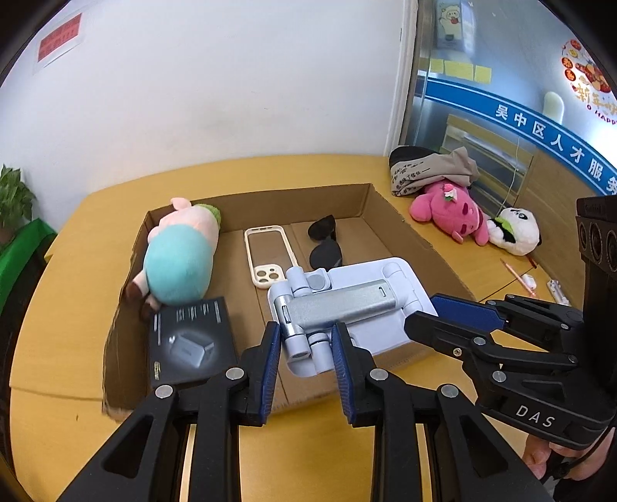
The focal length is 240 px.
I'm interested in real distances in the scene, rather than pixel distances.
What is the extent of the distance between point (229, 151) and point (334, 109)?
431mm

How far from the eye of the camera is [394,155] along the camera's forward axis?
0.804 metres

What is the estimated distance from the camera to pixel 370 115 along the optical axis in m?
0.821

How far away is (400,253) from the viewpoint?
40.4cm

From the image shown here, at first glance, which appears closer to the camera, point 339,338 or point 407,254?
point 339,338

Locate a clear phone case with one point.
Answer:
(268, 255)

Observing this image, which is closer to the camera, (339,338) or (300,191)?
(339,338)

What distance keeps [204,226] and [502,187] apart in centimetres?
90.3

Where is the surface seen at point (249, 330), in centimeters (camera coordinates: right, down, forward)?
(-7.1, 8.2, 29.2)

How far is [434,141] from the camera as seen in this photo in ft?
2.717

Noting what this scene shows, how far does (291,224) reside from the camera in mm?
470

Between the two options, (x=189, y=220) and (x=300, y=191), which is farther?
(x=300, y=191)

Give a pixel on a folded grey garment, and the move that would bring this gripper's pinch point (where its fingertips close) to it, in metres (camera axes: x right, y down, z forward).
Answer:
(428,172), offset (0.344, -0.298, 0.430)

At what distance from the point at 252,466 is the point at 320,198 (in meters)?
0.444

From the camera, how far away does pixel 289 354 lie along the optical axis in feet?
0.377

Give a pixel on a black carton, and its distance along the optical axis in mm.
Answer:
(193, 340), 222 mm

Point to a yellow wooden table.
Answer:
(58, 301)

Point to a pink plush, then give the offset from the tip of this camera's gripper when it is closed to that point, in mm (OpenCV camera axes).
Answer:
(447, 211), offset (333, -165, 341)

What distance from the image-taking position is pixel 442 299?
144mm

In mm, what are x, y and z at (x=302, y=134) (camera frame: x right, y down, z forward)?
(-11, -506, 810)

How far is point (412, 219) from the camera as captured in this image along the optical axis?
21.70 inches

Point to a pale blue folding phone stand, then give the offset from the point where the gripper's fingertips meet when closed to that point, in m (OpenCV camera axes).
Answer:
(347, 305), offset (0.024, -0.013, -0.001)

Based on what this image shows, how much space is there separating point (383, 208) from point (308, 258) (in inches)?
7.00
